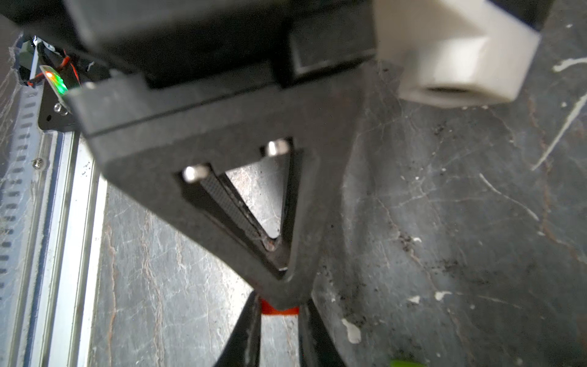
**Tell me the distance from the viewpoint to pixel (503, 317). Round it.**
4 inches.

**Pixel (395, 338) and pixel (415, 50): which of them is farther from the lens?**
Pixel (395, 338).

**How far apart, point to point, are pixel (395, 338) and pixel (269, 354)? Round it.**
3 inches.

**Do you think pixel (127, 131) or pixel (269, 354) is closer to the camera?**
Pixel (127, 131).

